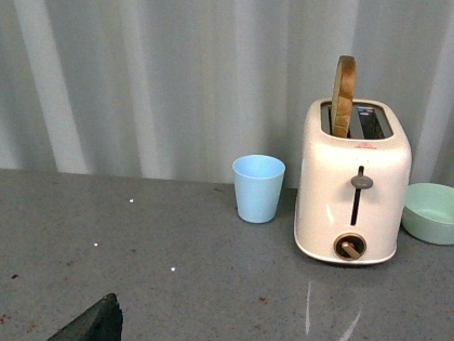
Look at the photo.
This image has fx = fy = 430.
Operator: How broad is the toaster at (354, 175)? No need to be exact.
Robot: I'd estimate 12 cm.
